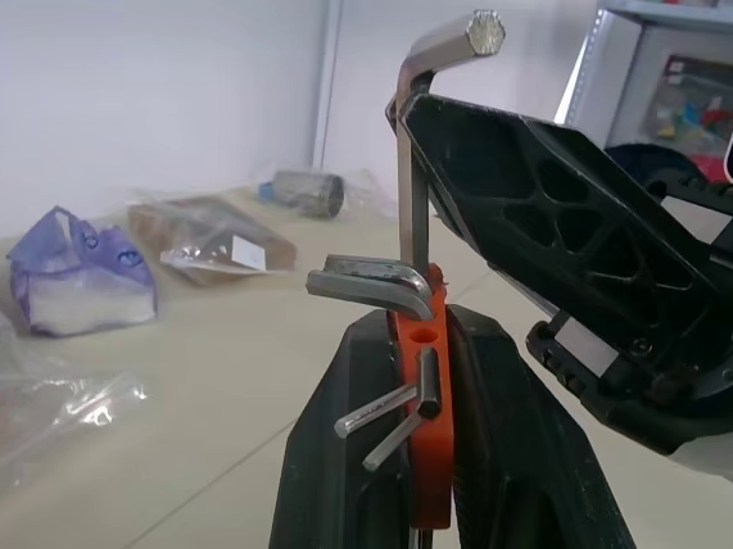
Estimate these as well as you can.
how much deeper in the frame is the point at x=99, y=287 than the point at x=589, y=380
(A) 46.1 centimetres (B) 28.1 centimetres
(B)
Need depth of the point at x=14, y=391 from the camera.
(A) 30.9 centimetres (B) 56.5 centimetres
(A)
Determine whether the point at x=345, y=278 or the point at x=330, y=82 is closer to the camera.
(A) the point at x=345, y=278 (B) the point at x=330, y=82
(A)
What's the range from the camera to the point at x=85, y=376?
(A) 143.1 centimetres (B) 56.0 centimetres (C) 89.5 centimetres (D) 35.0 centimetres
(D)
